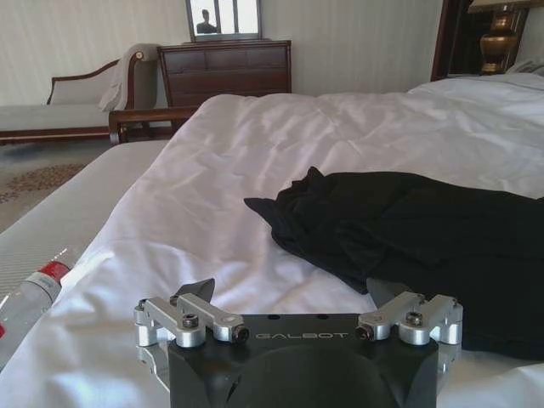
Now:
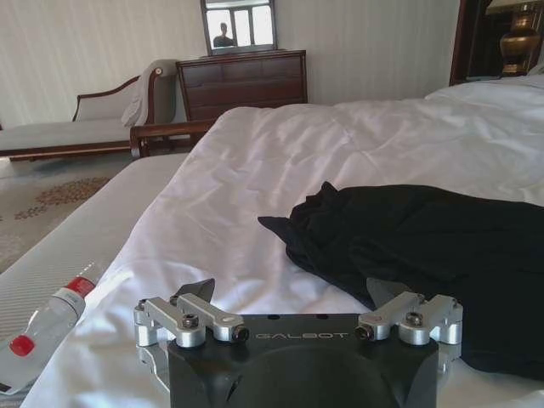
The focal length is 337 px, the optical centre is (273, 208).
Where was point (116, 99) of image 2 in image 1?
[94, 83]
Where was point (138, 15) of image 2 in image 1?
out of view
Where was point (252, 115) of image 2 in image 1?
[236, 102]
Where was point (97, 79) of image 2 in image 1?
[73, 61]
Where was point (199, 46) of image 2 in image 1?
[181, 32]
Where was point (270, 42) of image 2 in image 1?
[255, 31]
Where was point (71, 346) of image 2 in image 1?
[46, 326]
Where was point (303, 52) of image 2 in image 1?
[289, 42]
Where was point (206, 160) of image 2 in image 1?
[189, 144]
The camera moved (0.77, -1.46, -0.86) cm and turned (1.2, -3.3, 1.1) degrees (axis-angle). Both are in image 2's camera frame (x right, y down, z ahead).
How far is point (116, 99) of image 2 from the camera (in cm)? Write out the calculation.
Same point in image 1: (94, 83)
Lens distortion: small
With the camera's turn undone = (94, 83) rotated by (-1.2, 3.3, -1.1) degrees = (117, 97)
Disparity in y = 97 - 99 = -2 px, too small to triangulate
Depth ~ 343.0 cm
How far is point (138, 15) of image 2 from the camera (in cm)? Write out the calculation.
Same point in image 1: out of view, so can't triangulate
Depth ~ 322.3 cm
